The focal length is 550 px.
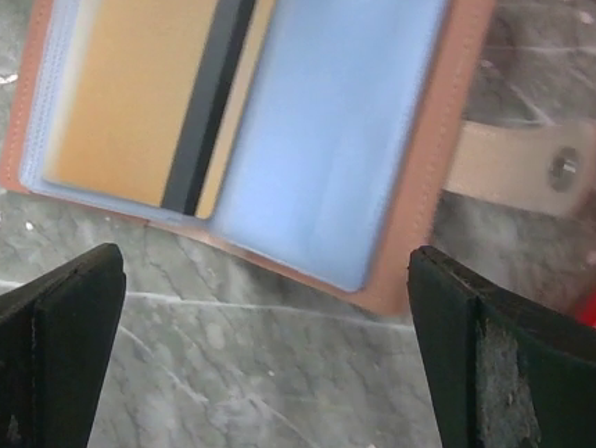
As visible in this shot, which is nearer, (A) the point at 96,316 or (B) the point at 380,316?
(A) the point at 96,316

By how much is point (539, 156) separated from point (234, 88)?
0.10 metres

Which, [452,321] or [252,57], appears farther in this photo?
[252,57]

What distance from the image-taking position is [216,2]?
0.576ft

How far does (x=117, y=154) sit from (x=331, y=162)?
7.1 cm

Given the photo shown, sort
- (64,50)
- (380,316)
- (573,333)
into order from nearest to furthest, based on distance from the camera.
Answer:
(573,333) → (64,50) → (380,316)

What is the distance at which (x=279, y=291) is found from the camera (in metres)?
0.21

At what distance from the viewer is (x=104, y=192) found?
0.18 metres

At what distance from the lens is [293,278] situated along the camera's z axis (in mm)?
187

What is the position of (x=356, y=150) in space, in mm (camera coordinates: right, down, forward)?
(18, -22, 165)

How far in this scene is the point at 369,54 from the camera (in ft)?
0.53

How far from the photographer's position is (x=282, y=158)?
0.585 feet

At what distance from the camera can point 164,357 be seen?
21.2cm

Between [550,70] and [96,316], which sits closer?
[96,316]

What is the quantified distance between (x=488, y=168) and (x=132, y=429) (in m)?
0.17

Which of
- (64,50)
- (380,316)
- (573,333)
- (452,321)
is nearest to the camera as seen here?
(573,333)

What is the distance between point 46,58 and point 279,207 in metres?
0.09

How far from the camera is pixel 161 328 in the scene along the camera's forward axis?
0.21 meters

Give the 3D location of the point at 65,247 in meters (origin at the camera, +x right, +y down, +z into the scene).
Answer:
(-0.090, 0.009, 0.209)

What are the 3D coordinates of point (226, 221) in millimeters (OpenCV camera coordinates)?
(-25, -1, 189)

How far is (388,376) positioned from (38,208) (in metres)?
0.15

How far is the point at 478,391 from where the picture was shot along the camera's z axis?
10.0 cm
